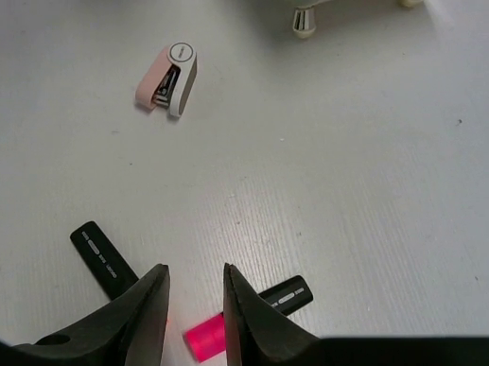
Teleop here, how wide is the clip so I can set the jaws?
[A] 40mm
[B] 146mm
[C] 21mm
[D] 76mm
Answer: [A]
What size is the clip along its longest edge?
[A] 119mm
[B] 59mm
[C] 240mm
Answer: [B]
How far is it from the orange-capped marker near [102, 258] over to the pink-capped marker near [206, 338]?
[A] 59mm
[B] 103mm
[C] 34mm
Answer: [B]
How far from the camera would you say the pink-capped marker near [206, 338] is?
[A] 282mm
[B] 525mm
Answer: [A]
